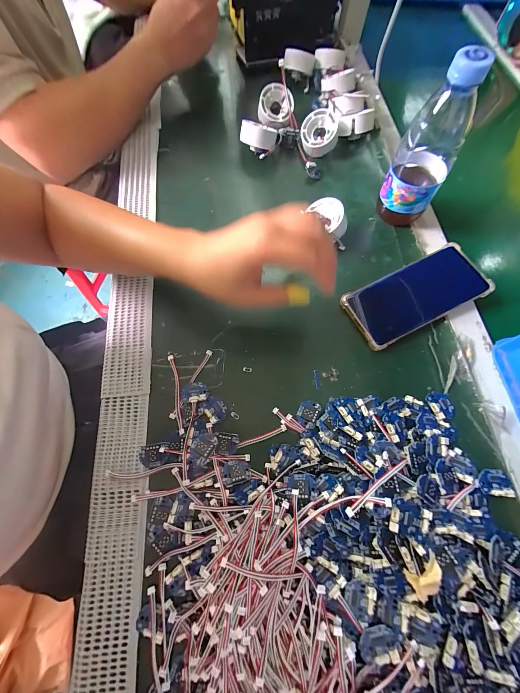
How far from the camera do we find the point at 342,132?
403 mm

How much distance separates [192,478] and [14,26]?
2.054ft

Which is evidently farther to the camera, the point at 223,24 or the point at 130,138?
the point at 223,24

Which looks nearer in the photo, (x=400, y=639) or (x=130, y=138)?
(x=400, y=639)

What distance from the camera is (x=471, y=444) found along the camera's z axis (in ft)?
0.876

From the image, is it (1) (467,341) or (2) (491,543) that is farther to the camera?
(1) (467,341)

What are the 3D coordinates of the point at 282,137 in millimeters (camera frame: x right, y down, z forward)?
(36, -337, 421)

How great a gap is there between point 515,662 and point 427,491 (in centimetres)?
13.2

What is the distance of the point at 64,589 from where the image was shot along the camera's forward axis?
0.302 m

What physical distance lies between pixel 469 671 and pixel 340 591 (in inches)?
4.26

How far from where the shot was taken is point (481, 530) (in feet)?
0.760

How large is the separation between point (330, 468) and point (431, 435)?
10.8cm

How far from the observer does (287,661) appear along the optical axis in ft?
0.652

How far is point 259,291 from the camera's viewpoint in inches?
8.91

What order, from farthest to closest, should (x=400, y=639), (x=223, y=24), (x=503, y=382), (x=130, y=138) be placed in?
1. (x=223, y=24)
2. (x=130, y=138)
3. (x=503, y=382)
4. (x=400, y=639)

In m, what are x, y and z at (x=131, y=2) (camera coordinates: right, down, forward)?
(-0.261, -0.698, 0.529)

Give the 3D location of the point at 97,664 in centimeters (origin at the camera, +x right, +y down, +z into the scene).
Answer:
(-13.7, 26.8, 22.0)

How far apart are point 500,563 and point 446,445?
96mm

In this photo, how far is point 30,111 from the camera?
35.9cm

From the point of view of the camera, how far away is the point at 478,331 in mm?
310

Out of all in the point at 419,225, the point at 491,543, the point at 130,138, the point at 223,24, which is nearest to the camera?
the point at 491,543

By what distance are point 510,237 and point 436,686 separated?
35.04 inches

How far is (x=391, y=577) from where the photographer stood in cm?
21.2
